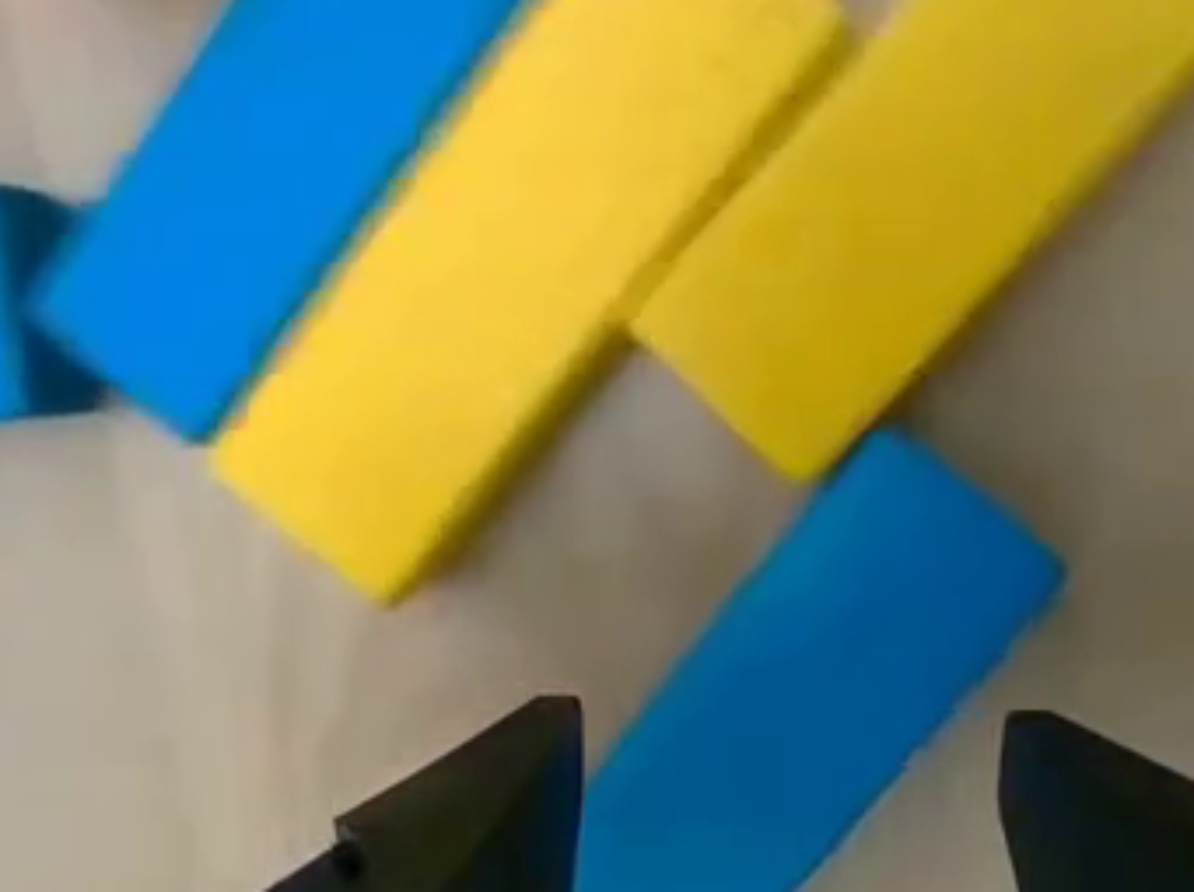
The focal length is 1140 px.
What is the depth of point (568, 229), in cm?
11.2
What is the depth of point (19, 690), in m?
0.143
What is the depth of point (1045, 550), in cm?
11.5
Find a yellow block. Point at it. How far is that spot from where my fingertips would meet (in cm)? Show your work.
Where the fingertips would meet: pixel (811, 765), depth ≈ 11.0 cm
Yellow block: pixel (1059, 29), depth ≈ 10.5 cm
Forward = object depth - fingertip depth = 10.5 - 11.0 = -0.5 cm
Right of the fingertips ≈ 2.3 cm
Down from the fingertips ≈ -6.9 cm
Total distance = sqrt(forward^2 + right^2 + down^2) = sqrt((-0.5)^2 + 2.3^2 + (-6.9)^2) = 7.3 cm
